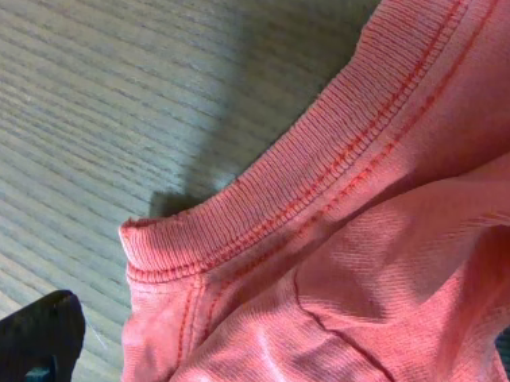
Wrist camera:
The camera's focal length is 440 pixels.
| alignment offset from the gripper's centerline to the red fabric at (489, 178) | 4.6 centimeters right, 2.4 centimeters up |
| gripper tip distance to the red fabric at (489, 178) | 5.5 centimeters |
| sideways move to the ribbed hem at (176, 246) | 3.1 centimeters left |
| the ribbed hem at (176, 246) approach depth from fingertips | 2.8 centimeters |
